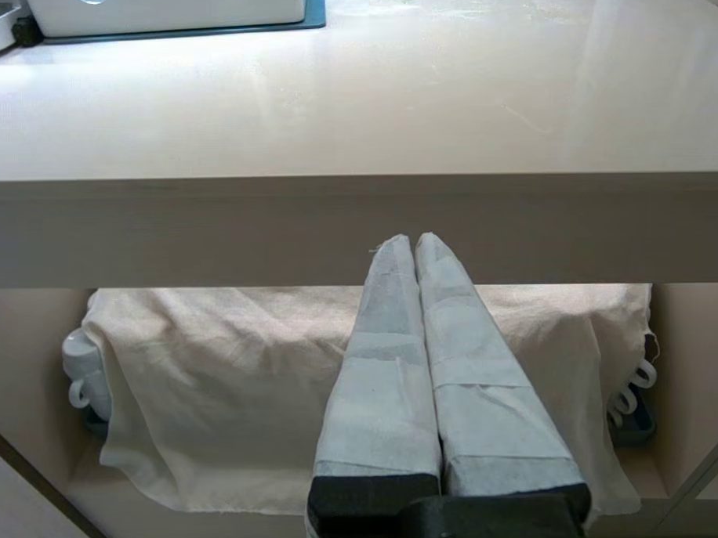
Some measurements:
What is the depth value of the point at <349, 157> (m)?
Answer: Seen from the camera, the point at <349, 157> lies at a depth of 0.342 m.
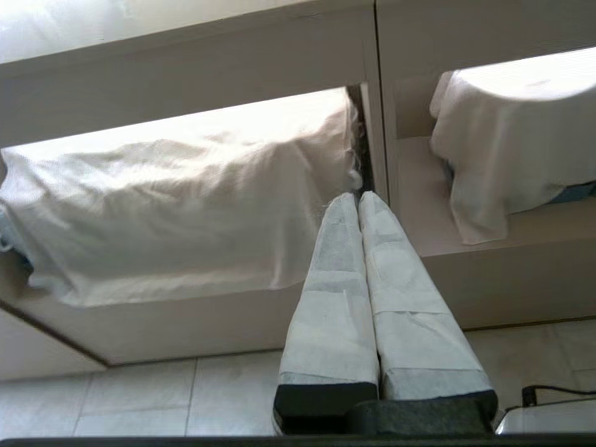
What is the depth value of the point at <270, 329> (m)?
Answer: Seen from the camera, the point at <270, 329> lies at a depth of 1.002 m.
